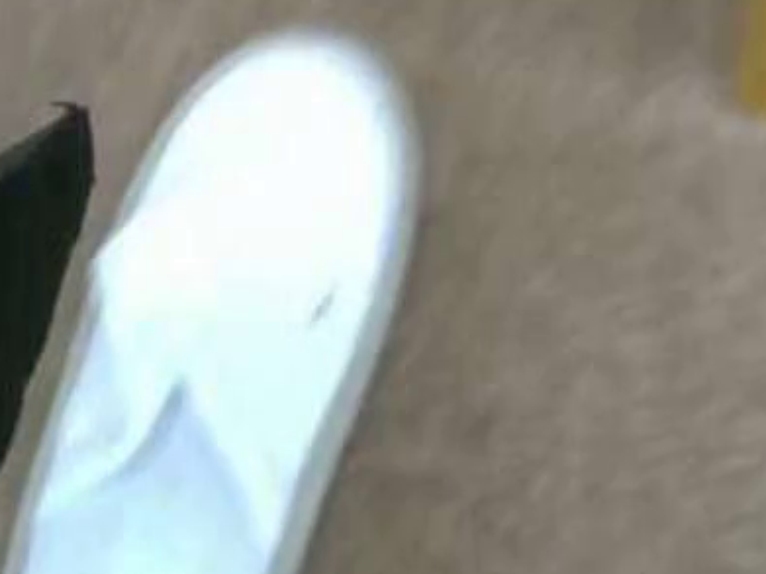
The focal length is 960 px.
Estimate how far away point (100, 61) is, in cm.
44.9
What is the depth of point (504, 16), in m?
0.454
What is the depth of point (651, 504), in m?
0.320
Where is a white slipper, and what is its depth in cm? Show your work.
Pixel: (251, 259)
Edge pixels: (51, 417), (318, 505)
Apparent size = √((318 − 51)² + (505 − 417)²) = 281 px
Real size ≈ 9.3 cm
Depth = focal length × real size / apparent size = 960 × 9.3 / 281 = 31.8 cm
